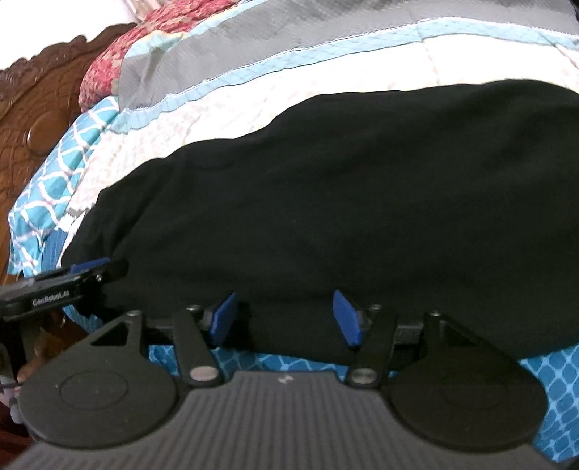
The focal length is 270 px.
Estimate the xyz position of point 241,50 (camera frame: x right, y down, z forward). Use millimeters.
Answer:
(-98, -418, 516)

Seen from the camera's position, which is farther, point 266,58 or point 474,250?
point 266,58

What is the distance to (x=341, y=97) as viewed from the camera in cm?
23.2

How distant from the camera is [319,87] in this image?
30.1 cm

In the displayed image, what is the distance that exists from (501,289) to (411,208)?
0.071 meters

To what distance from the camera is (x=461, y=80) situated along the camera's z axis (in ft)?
0.635

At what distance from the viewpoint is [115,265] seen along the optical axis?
0.702ft

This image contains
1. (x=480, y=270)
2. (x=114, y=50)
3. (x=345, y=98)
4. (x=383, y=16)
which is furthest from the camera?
(x=114, y=50)

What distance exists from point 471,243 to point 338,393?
0.379 ft

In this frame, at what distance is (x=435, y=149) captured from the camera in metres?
0.154

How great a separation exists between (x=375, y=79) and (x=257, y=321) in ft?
0.910

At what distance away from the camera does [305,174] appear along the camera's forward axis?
0.197m

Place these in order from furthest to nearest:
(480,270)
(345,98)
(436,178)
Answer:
(345,98) > (436,178) > (480,270)

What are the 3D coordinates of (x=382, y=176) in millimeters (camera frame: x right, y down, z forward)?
(64, -37, 167)

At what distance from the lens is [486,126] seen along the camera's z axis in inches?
5.44

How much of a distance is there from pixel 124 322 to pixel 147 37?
3.292 feet

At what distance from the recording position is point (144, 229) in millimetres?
244

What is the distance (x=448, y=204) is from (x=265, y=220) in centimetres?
12.3

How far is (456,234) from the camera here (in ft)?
0.413

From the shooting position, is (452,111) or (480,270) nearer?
(480,270)

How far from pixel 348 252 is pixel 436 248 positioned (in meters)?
0.051

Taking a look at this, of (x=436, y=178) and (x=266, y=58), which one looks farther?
(x=266, y=58)

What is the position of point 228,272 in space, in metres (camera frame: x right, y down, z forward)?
(-0.037, 0.026, 0.176)
